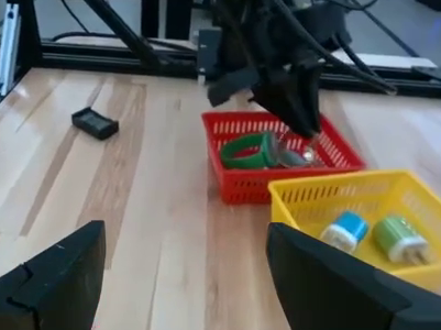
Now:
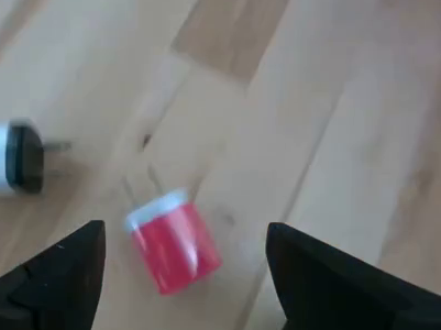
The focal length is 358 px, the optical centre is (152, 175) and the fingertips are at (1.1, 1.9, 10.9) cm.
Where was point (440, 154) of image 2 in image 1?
[218, 273]
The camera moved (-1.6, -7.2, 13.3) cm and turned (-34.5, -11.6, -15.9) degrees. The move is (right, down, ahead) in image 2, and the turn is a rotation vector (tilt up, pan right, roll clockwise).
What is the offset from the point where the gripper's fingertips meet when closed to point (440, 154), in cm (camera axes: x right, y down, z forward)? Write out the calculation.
Same point in image 1: (218, 273)
Lens distortion: small
With the camera's turn undone = (218, 273) rotated by (34.5, 11.6, 15.9) degrees = (298, 79)
Parallax in x = 298 - 440 = -142 px
Pixels from centre = 298 - 152 = 146 px
Depth = (focal length * move right - pixels from centre * move ahead) / parallax = (358 * (-1.6) - 146 * 13.3) / (-142) = (-572.8 - 1941.8) / (-142) = -2514.6 / (-142) = 17.7 cm
Right of the camera ~ 14.4 cm
Down from the camera ~ -1.1 cm
From the fingertips = (right, down, depth) - fingertips = (14.4, -1.1, 17.7) - (1.1, 1.9, 10.9) = (13.3, -3.0, 6.8) cm
Between the fingers? no
